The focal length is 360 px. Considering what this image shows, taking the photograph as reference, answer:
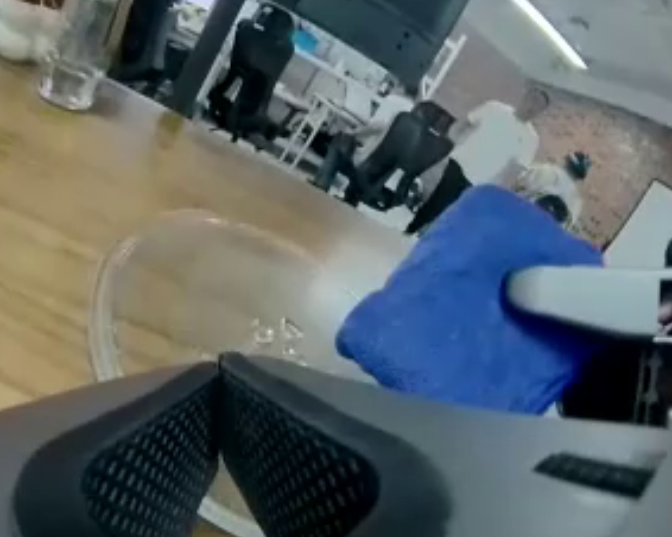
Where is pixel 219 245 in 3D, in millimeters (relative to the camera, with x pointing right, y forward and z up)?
(-89, 269, 16)

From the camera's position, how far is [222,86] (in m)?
1.962

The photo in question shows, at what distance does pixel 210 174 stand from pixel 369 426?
0.360 m

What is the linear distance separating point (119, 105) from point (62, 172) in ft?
0.691

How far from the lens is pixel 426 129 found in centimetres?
224.9

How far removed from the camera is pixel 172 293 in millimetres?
204

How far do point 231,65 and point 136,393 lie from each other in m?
2.304

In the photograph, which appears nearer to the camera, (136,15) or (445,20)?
(445,20)

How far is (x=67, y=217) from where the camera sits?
0.189 meters

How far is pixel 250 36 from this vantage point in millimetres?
1734

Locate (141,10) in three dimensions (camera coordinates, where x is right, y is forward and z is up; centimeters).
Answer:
(-85.2, 120.9, 120.9)

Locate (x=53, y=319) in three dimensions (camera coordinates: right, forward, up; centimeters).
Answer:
(-13.3, 14.0, -3.2)

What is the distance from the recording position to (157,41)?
1.383 metres

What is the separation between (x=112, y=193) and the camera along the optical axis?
0.777 feet

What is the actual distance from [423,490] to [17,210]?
0.240 metres

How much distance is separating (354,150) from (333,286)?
2.472 meters

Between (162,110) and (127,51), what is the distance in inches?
56.24

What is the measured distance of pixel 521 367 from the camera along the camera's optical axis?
184 mm

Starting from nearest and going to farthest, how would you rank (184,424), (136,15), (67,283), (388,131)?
(184,424) → (67,283) → (136,15) → (388,131)

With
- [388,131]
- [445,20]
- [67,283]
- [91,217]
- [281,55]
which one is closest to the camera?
[67,283]

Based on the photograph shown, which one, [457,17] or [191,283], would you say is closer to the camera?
[191,283]

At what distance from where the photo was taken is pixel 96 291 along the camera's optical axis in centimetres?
16.9

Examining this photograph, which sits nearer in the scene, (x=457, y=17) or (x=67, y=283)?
(x=67, y=283)
